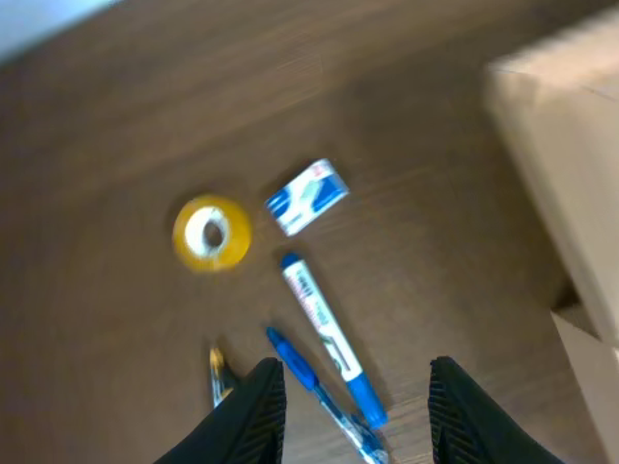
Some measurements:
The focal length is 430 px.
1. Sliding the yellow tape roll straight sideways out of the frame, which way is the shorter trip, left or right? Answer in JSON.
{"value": "left"}
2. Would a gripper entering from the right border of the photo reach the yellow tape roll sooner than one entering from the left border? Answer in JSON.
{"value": "no"}
